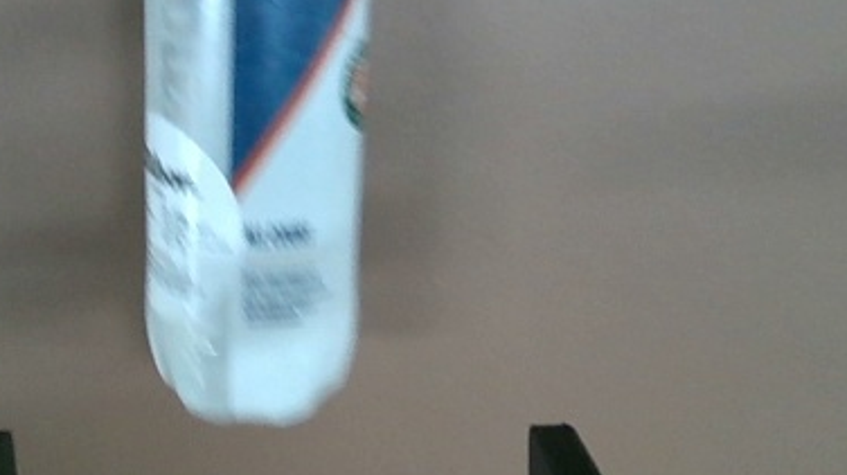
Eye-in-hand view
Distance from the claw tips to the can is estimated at 114 millimeters.
